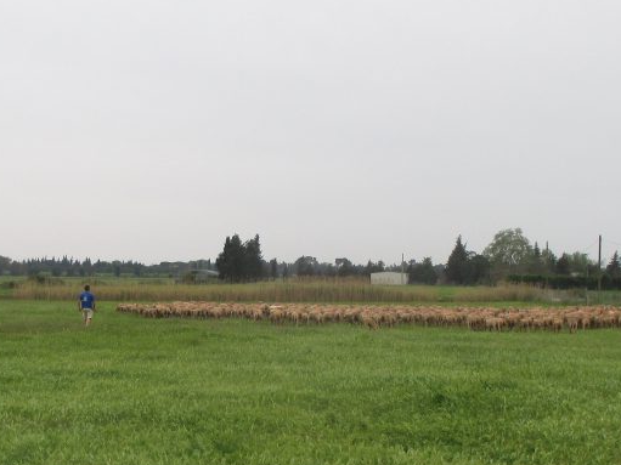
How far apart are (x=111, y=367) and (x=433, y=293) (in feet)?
138

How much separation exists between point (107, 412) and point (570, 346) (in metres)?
13.6

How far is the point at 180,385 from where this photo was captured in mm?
9478

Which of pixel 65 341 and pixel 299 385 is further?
pixel 65 341

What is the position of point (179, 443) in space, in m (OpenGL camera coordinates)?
(-1.14, -1.84, -6.03)

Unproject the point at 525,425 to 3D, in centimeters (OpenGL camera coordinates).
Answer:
(216, -197, -717)

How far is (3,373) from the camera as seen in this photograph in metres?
10.1

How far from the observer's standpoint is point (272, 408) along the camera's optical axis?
776 cm

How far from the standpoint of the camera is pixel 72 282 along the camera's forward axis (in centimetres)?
4946

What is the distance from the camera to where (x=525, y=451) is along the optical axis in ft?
20.5

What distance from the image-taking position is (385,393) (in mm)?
8701

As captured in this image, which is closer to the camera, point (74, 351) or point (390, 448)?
point (390, 448)

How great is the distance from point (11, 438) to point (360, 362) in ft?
25.0

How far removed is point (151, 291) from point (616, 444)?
37266 millimetres

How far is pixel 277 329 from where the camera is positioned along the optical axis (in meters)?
22.1

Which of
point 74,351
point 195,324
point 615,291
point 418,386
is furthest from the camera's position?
point 615,291

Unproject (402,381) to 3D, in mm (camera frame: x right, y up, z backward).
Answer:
(1259, -2091, -9821)

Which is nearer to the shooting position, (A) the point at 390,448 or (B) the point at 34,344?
(A) the point at 390,448

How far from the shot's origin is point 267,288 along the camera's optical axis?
4322 cm

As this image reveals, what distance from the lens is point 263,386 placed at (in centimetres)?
939

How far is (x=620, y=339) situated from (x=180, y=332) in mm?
12301

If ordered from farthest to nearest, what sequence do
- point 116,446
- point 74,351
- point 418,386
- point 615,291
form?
point 615,291
point 74,351
point 418,386
point 116,446

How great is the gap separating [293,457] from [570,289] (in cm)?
5048
